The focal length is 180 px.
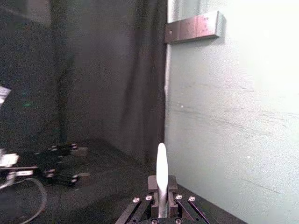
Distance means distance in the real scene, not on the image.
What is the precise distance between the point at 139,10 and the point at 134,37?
0.407ft

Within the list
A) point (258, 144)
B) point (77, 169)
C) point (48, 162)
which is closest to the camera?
point (48, 162)

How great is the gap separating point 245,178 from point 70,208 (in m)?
0.601

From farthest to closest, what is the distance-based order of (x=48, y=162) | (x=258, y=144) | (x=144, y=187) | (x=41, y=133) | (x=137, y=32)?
(x=137, y=32) → (x=41, y=133) → (x=258, y=144) → (x=144, y=187) → (x=48, y=162)

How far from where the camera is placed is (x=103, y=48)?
31.87 inches

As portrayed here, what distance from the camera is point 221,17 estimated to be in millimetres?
692

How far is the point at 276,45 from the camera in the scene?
1.905ft

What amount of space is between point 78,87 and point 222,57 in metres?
0.610

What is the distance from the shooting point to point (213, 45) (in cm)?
73.8

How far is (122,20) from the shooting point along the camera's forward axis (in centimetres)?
81.8

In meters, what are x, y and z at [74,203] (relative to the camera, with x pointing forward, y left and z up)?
(0.417, 0.170, -0.210)

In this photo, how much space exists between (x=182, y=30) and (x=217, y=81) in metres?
0.276

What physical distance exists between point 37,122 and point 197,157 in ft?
2.280

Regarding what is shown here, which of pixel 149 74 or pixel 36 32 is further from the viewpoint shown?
pixel 149 74

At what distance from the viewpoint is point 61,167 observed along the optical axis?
1.913ft

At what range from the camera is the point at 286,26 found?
0.560 m

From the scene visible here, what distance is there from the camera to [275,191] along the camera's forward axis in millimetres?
610

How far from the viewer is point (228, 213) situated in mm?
406

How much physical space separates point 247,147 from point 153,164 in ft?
1.538

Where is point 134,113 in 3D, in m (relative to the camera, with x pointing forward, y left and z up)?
(0.921, 0.072, -0.004)

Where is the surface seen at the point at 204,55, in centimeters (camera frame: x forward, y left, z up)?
(77.0, -23.2, 24.0)

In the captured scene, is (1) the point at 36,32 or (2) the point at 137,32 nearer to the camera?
(1) the point at 36,32

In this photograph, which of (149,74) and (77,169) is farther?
(149,74)
